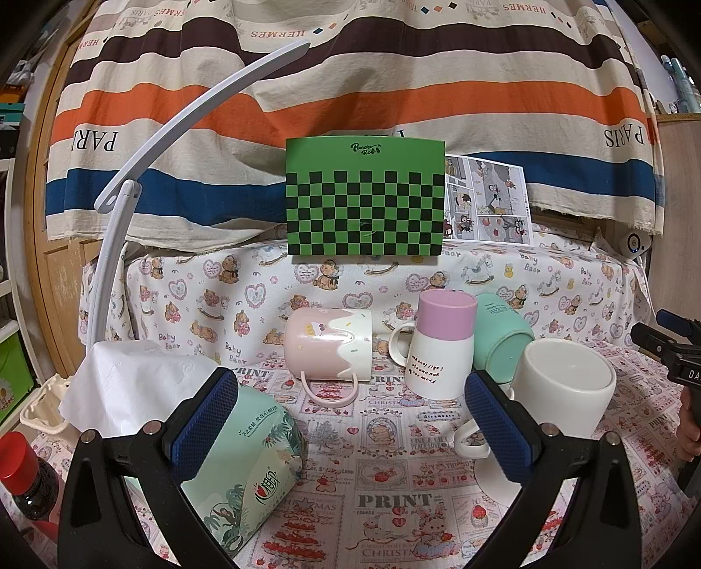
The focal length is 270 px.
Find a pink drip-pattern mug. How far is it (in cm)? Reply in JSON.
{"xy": [327, 348], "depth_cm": 26.7}
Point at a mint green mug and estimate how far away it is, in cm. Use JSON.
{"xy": [500, 335], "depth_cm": 25.5}
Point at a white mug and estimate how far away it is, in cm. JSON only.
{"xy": [565, 390], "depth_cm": 10.1}
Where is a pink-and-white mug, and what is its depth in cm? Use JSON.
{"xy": [440, 346], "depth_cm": 25.3}
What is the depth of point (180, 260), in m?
0.322
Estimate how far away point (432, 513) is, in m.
0.135
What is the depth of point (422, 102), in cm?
36.3
